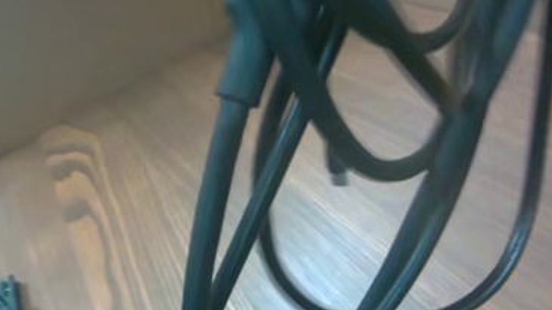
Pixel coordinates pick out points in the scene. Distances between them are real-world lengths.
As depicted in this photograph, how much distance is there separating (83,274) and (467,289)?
0.42 meters

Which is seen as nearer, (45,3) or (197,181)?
(197,181)

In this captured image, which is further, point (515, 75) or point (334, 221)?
point (515, 75)

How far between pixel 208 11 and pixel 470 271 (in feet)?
2.38

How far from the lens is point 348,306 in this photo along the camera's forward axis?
447mm

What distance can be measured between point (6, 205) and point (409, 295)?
24.77 inches

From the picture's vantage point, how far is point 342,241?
1.669ft

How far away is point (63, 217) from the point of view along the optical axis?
666 mm

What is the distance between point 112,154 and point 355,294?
0.48 m

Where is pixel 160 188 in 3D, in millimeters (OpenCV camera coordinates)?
(-161, 47, 661)

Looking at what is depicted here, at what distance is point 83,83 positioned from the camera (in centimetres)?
90.7

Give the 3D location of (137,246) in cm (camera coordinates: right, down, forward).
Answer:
(-17.1, 11.2, 57.9)

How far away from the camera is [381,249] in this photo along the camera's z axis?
1.608 ft

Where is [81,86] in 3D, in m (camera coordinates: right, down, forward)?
(-0.374, -0.134, 0.908)

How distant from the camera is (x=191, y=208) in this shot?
60.8 centimetres

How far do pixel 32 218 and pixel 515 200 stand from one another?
0.62 meters

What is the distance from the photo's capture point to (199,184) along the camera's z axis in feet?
2.11

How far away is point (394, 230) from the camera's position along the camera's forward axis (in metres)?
0.50

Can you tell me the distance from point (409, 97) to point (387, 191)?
175 millimetres

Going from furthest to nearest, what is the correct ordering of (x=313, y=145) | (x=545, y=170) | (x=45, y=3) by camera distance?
1. (x=45, y=3)
2. (x=313, y=145)
3. (x=545, y=170)

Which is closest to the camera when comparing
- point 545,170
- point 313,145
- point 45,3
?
point 545,170

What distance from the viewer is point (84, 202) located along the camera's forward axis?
683 mm

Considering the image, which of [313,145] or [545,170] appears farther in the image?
[313,145]
